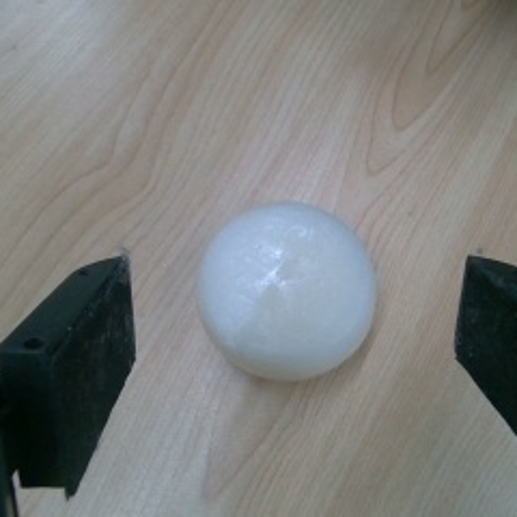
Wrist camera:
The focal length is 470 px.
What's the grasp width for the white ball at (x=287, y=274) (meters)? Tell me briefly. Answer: A grasp on the white ball at (x=287, y=274) requires a jaw opening of about 0.062 meters.
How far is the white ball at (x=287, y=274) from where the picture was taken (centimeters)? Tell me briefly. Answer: Measured from the camera, the white ball at (x=287, y=274) is 16.2 centimeters away.
